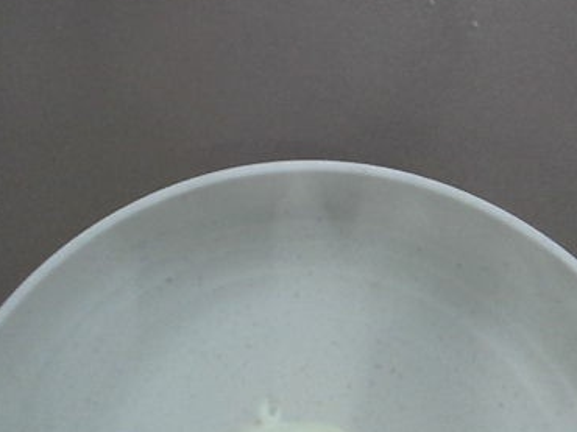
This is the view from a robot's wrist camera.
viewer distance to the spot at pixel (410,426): 198 mm
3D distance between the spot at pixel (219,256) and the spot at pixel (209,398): 38 mm
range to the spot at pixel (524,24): 213 mm
